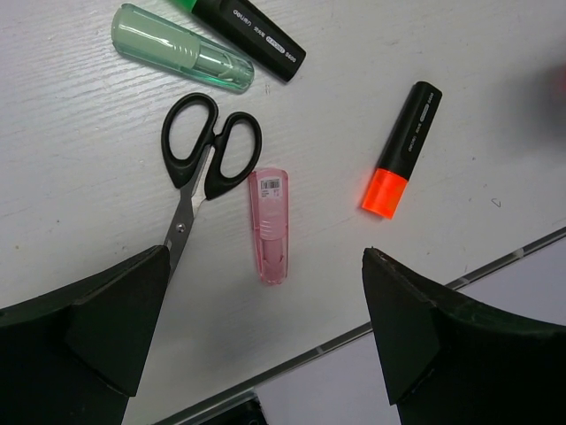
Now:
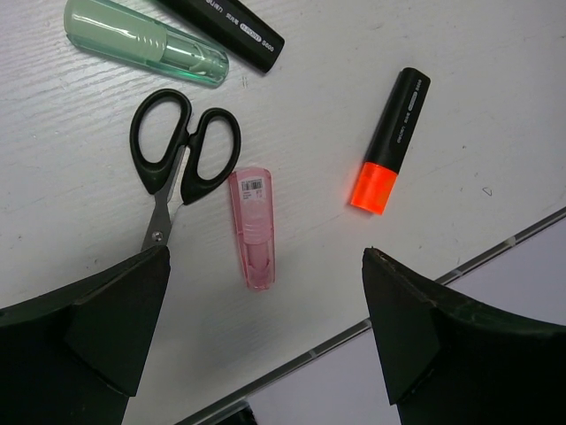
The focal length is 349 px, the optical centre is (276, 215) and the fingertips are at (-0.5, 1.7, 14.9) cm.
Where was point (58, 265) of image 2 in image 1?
[90, 249]
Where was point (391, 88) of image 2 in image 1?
[404, 100]
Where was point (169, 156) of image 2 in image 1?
[195, 154]
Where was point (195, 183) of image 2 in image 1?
[218, 180]
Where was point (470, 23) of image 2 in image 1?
[482, 41]
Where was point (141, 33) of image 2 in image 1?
[177, 42]
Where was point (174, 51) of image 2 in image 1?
[206, 59]
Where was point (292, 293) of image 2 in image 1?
[303, 289]
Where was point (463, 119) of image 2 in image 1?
[474, 132]
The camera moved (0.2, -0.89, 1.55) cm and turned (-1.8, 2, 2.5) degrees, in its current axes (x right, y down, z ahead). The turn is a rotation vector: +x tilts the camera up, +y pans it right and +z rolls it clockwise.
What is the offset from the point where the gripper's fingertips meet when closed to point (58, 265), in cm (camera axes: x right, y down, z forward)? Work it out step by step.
Same point in image 1: (90, 249)
Lens distortion: small
Without the rotation = (90, 249) rotated by (1.8, -2, -2.5) degrees = (76, 247)
Shift in x = 76 - 58 = 18 px
Pixels from centre = 76 - 276 = -200 px
Depth = (focal length · move right - pixels from centre · move ahead) / shift = (349 · 0.2 - (-200) · 1.55) / 18 = (69.8 - (-310)) / 18 = 379.8 / 18 = 21.1 cm
Right of the camera = (x - centre x) · depth / focal length = (58 - 276) · 21.1 / 349 = -13.2 cm
Down from the camera = (y - centre y) · depth / focal length = (265 - 215) · 21.1 / 349 = 3.0 cm
Offset = (right, down, depth) - fingertips = (-13.2, 3.0, 21.1) - (-0.5, 1.7, 14.9) = (-12.7, 1.3, 6.2) cm
Between the fingers? no
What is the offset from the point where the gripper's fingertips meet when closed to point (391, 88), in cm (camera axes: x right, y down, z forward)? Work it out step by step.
Same point in image 1: (404, 100)
Lens distortion: small
Without the rotation = (404, 100) rotated by (1.8, -2, -2.5) degrees = (386, 84)
Shift in x = 386 - 391 = -5 px, too small to triangulate
Depth ≈ 25.1 cm
Right of the camera = (x - centre x) · depth / focal length = (391 - 276) · 25.1 / 349 = 8.3 cm
Down from the camera = (y - centre y) · depth / focal length = (88 - 215) · 25.1 / 349 = -9.1 cm
Offset = (right, down, depth) - fingertips = (8.3, -9.1, 25.1) - (-0.5, 1.7, 14.9) = (8.8, -10.8, 10.2) cm
Between the fingers? no
